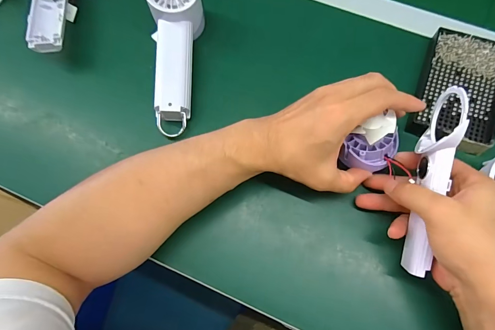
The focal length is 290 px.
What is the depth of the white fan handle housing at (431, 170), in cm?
27.0
